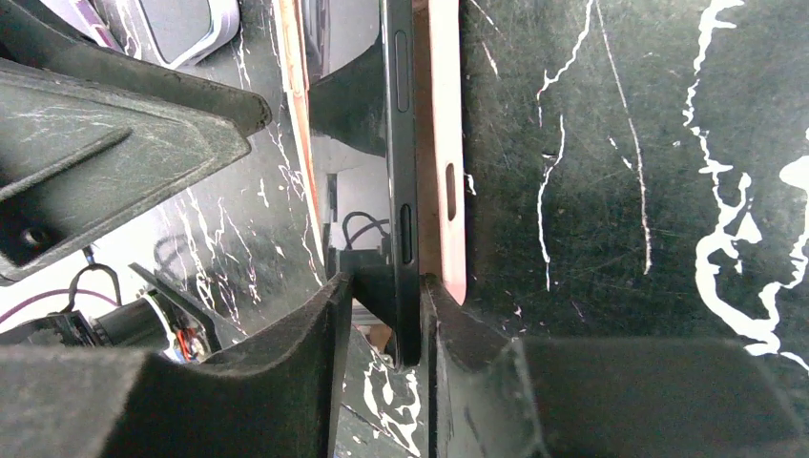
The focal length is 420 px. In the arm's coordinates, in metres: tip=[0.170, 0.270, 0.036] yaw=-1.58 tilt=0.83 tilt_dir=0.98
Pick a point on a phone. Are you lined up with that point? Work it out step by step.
Phone: pixel (361, 97)
Where the gripper would land if it went straight down: (383, 282)
Offset right in the image ≈ -0.012 m
Offset up in the image ≈ 0.063 m
Image right, in the arm's axes = (cos(yaw), sin(yaw)) = (cos(-1.58), sin(-1.58)) = (-0.009, -1.000)
Image up, in the arm's axes = (-sin(yaw), cos(yaw)) = (1.000, -0.009)
Move = offset right × image right + offset up × image up = -0.012 × (-0.009, -1.000) + 0.063 × (1.000, -0.009) = (0.063, 0.011) m
Goal = tip + move = (0.170, 0.270) + (0.063, 0.011) = (0.233, 0.281) m
Length of the move = √(0.063² + 0.011²) = 0.064 m
Lined up (within 0.02 m)? 0.064 ≥ 0.02, so no
